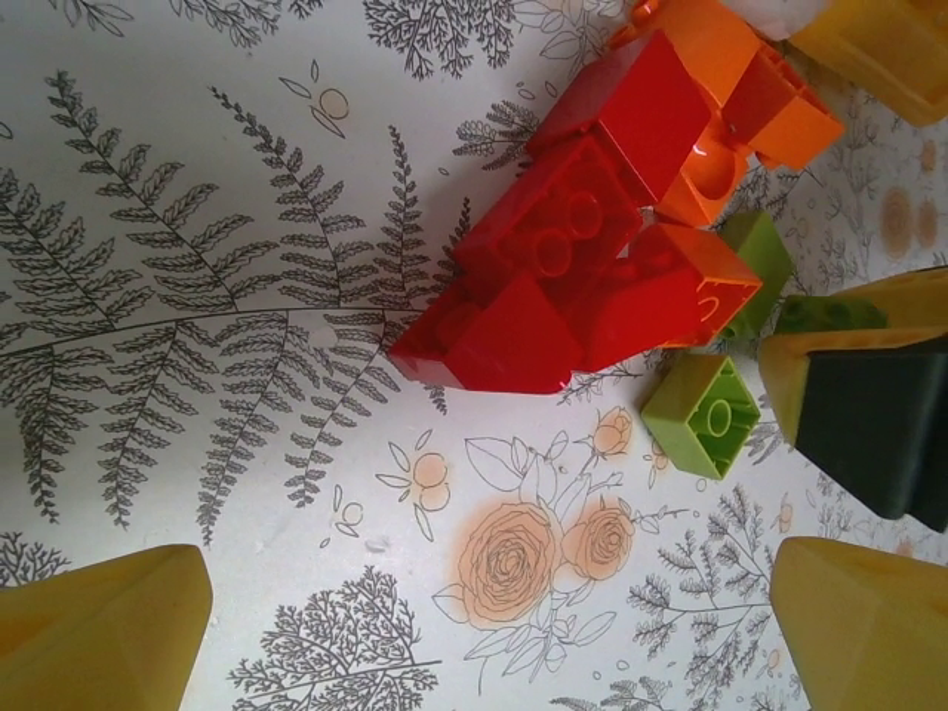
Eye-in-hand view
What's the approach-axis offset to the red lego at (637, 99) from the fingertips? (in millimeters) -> About 103 millimeters.
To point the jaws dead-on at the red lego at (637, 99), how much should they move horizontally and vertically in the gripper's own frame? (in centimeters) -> Right 4.1 centimeters / up 6.6 centimeters.
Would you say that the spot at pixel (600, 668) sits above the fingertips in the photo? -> No.
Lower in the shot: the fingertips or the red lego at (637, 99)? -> The fingertips.
